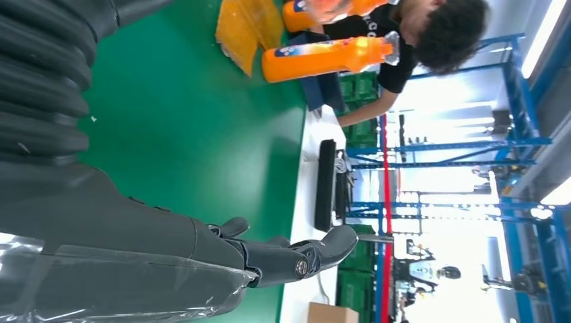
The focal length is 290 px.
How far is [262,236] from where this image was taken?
623 mm

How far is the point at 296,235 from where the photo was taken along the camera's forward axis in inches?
30.37

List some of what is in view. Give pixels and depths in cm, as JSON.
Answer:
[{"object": "standing bottle", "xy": [324, 56], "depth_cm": 60.6}]

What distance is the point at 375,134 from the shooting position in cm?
264.8

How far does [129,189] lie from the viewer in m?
0.345

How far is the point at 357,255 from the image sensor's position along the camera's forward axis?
225.8 cm

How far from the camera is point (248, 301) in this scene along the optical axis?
563mm

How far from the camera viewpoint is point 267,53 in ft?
2.095

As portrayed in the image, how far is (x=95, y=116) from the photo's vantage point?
0.309m
